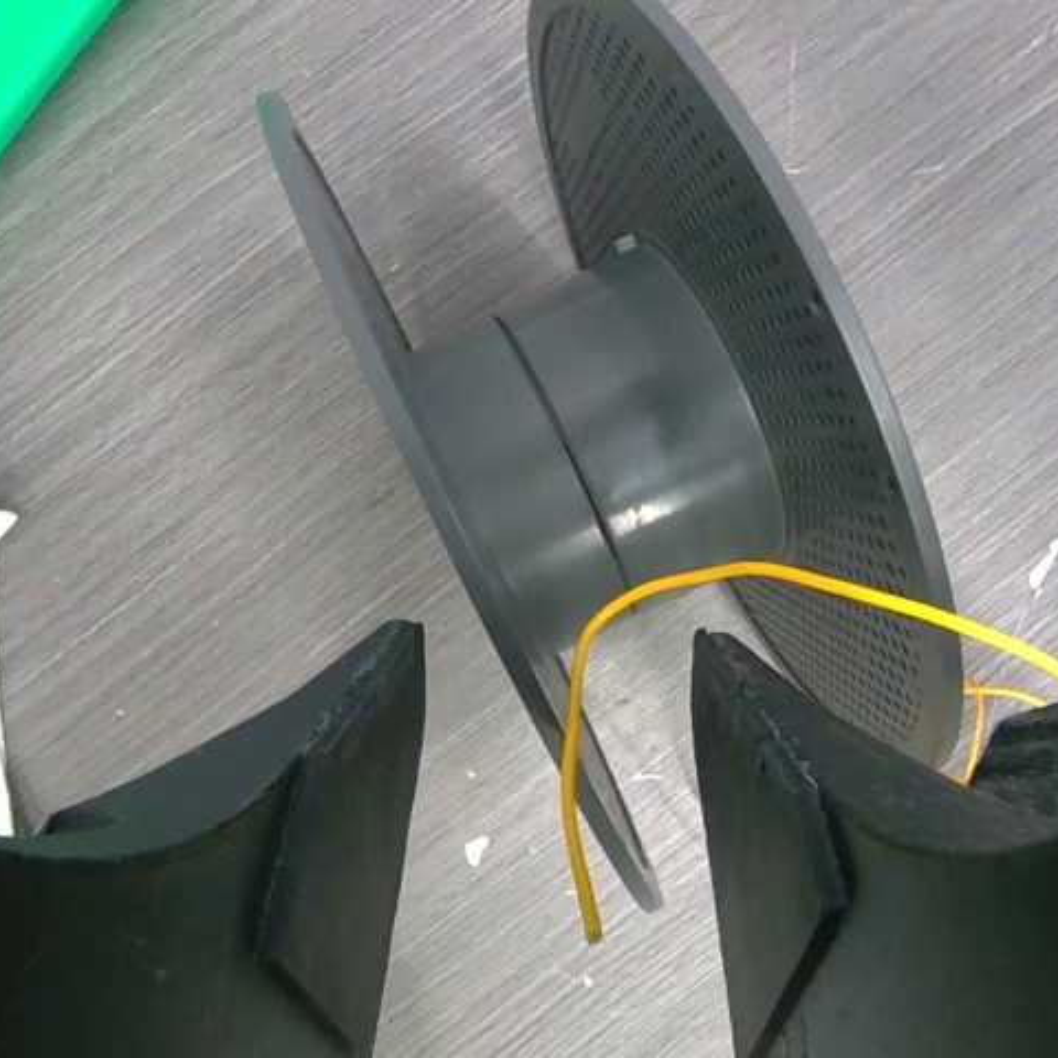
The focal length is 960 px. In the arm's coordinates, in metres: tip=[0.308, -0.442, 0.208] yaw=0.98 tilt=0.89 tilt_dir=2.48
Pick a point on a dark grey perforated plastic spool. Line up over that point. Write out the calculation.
Dark grey perforated plastic spool: pixel (644, 428)
Spot straight below the gripper: (538, 625)
Gap right in the picture ≈ 0.021 m
Gap up in the picture ≈ 0.041 m
Picture right, in the arm's axes = (cos(yaw), sin(yaw)) = (cos(0.98), sin(0.98)) = (0.557, 0.830)
Picture up, in the arm's axes = (-sin(yaw), cos(yaw)) = (-0.830, 0.557)
Move = gap right × picture right + gap up × picture up = 0.021 × (0.557, 0.830) + 0.041 × (-0.830, 0.557) = (-0.022, 0.040) m
New position = tip + move = (0.308, -0.442) + (-0.022, 0.040) = (0.286, -0.402) m
Distance to move = √((-0.022)² + 0.040²) = 0.046 m
Lined up already (within 0.02 m)? 0.046 ≥ 0.02, so no
